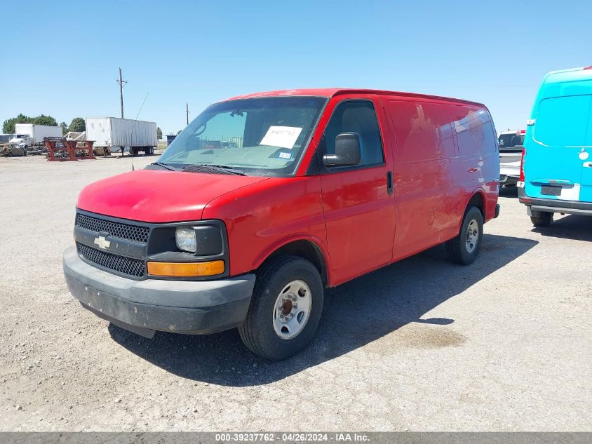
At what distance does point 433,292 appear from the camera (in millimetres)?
5376

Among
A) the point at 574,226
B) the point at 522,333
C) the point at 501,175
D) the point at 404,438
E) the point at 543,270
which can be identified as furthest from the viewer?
the point at 501,175

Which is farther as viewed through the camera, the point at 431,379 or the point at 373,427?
the point at 431,379

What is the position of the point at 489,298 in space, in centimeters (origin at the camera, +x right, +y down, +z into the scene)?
(212, 84, 515)

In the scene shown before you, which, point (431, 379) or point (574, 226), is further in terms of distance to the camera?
point (574, 226)

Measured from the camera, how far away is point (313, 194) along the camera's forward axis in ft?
12.3

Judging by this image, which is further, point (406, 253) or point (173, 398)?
point (406, 253)

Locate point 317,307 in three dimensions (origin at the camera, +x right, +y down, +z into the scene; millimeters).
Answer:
(176, 706, 3889)

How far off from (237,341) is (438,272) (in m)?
3.17

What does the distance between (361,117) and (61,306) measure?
3.53 metres

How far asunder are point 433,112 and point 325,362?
10.7ft

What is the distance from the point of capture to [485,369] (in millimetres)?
3564

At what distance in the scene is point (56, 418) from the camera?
9.74 feet

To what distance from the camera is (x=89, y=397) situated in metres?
3.20

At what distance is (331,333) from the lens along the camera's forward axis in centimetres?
423

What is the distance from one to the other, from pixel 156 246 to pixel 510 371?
275 centimetres

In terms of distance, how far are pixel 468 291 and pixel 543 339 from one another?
1.33 metres

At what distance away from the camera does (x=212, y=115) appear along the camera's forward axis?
4730 mm

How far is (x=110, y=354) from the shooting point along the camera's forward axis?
12.5 ft

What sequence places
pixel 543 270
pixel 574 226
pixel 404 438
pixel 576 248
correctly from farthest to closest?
pixel 574 226, pixel 576 248, pixel 543 270, pixel 404 438

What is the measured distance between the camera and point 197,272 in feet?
10.3

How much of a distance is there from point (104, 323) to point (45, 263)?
2495mm

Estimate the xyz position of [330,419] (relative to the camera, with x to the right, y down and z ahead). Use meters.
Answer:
(0.21, 1.23, 2.94)
